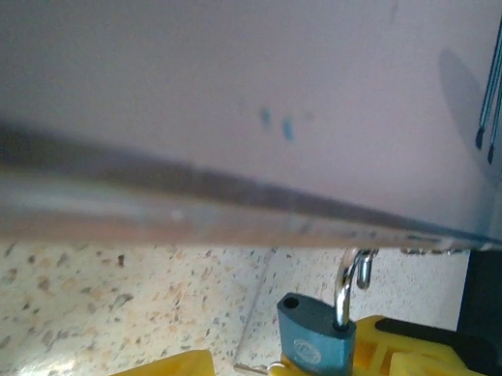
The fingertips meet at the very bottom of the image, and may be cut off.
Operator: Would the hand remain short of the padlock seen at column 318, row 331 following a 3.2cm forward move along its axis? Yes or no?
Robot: no
